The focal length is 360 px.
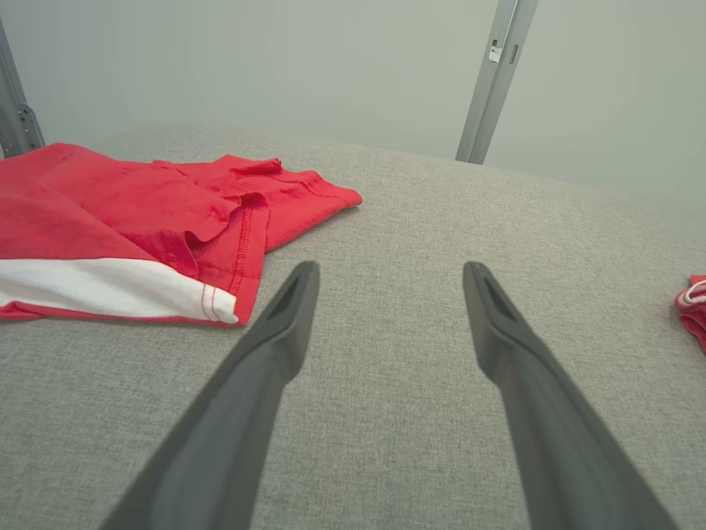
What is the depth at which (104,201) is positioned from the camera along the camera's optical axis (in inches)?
10.51

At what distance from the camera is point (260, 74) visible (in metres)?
0.734

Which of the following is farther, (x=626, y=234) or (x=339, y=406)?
(x=626, y=234)

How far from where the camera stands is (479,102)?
732 millimetres

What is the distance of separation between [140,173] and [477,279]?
300 mm

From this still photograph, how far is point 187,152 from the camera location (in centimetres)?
40.5

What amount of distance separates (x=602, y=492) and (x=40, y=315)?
0.274 meters

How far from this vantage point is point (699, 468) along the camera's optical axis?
184mm

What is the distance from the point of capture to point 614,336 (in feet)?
0.791

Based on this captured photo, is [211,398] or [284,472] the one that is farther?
[284,472]

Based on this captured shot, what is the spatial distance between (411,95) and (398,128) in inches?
2.88

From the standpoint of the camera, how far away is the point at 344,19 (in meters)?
0.661

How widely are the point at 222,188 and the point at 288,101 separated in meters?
0.516

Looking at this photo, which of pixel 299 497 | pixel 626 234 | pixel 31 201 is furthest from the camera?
pixel 626 234

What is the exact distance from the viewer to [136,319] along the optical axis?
0.706ft

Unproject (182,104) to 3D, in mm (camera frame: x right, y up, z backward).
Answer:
(-371, 351, -784)

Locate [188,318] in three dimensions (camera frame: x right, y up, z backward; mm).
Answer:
(-95, -31, -216)

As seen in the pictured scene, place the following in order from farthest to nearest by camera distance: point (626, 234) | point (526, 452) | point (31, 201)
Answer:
point (626, 234) → point (31, 201) → point (526, 452)

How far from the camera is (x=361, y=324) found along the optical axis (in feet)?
0.760

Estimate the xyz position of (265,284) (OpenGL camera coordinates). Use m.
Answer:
(-0.059, -0.013, -0.249)

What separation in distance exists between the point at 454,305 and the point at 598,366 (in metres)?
0.101

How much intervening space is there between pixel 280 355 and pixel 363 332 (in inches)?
6.00

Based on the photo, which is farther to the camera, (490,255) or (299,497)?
(490,255)
